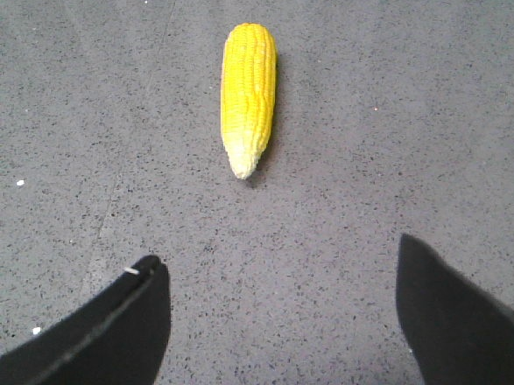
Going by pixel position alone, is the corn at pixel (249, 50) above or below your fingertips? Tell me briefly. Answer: In the shot, the corn at pixel (249, 50) is above the fingertips.
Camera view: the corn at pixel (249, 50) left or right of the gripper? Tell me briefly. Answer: Left for the corn at pixel (249, 50).
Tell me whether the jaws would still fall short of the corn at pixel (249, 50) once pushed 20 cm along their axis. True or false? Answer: true
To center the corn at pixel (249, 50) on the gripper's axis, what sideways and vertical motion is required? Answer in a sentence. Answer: Shift 3.1 cm left and 3.0 cm up.
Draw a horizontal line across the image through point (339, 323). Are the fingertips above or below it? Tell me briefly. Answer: The fingertips appear above point (339, 323) in the image.
